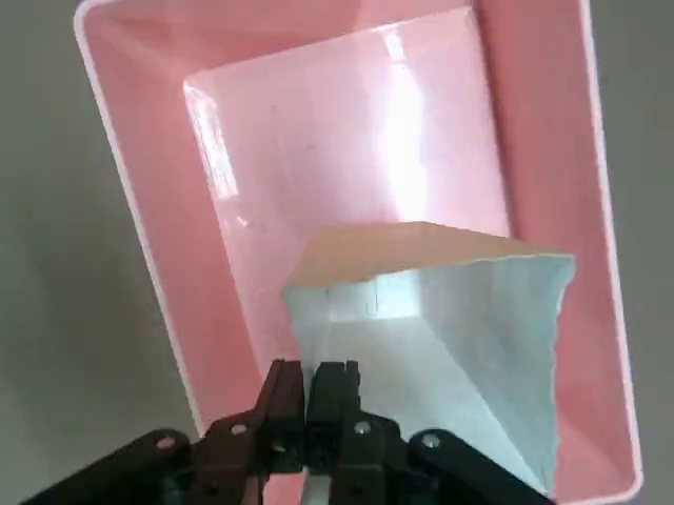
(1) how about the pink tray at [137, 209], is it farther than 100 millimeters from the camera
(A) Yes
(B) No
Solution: A
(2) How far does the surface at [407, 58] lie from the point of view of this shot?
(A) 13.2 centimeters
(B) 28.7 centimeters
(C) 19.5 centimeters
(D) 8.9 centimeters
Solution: B
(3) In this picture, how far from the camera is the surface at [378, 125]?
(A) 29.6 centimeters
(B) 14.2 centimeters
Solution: A
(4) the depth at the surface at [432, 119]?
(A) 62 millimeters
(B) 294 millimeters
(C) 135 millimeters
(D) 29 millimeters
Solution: B
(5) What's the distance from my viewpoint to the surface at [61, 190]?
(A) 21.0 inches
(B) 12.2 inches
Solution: B
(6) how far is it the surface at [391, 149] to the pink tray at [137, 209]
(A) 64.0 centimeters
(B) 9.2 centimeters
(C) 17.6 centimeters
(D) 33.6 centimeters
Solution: C
